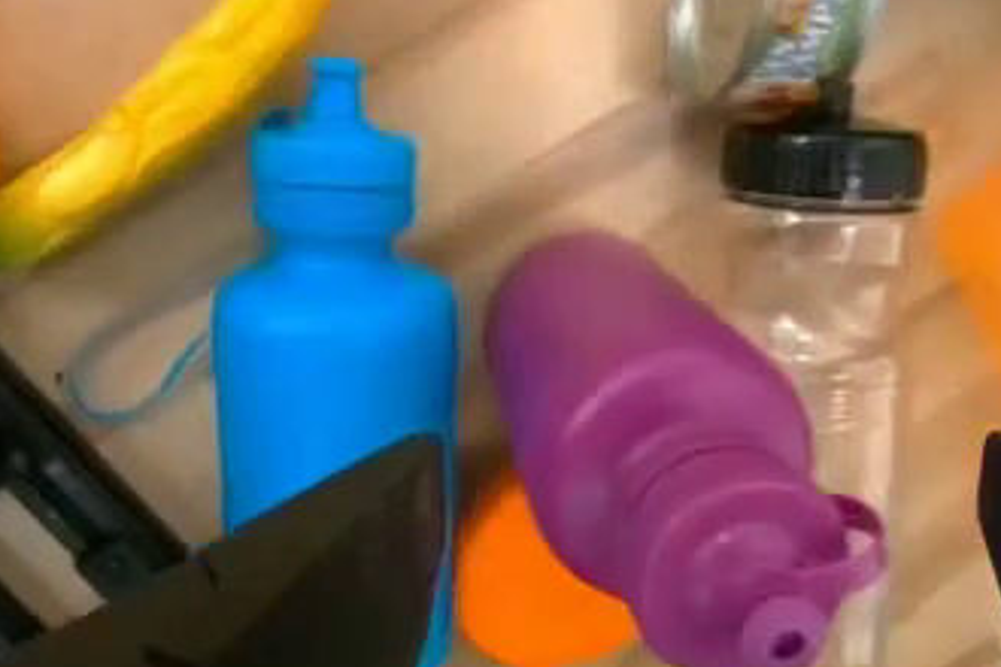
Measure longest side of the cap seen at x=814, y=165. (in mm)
65 millimetres.
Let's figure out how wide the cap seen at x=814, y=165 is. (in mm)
29 millimetres.
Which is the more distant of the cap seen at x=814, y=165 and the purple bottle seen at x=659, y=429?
The cap.
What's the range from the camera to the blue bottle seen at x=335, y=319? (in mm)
278 millimetres.
